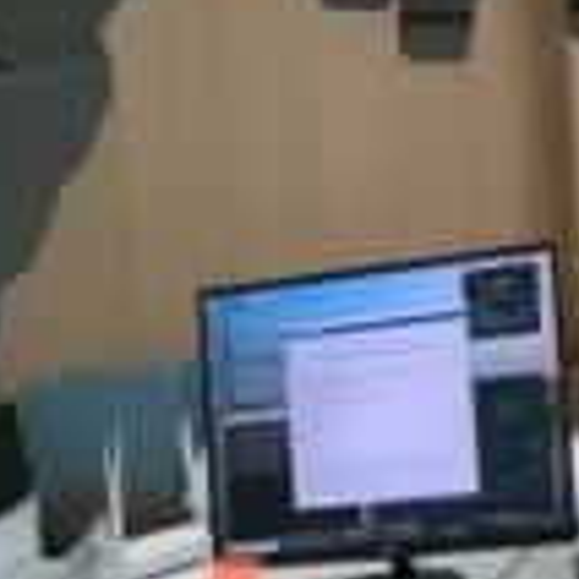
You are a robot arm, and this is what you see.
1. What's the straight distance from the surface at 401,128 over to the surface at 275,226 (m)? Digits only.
0.55
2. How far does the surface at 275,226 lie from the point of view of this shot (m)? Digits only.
2.90
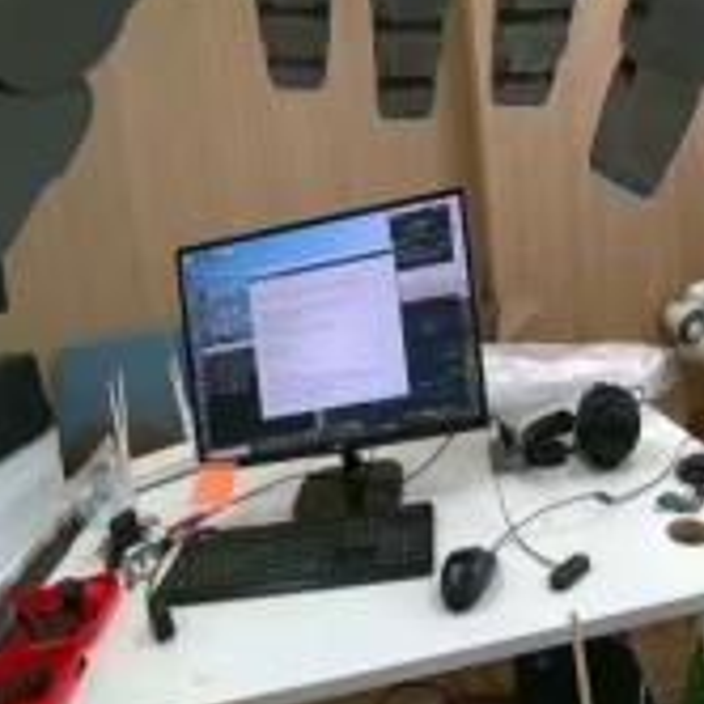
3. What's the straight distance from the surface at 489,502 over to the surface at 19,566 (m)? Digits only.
0.89
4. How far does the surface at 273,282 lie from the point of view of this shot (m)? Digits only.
1.07
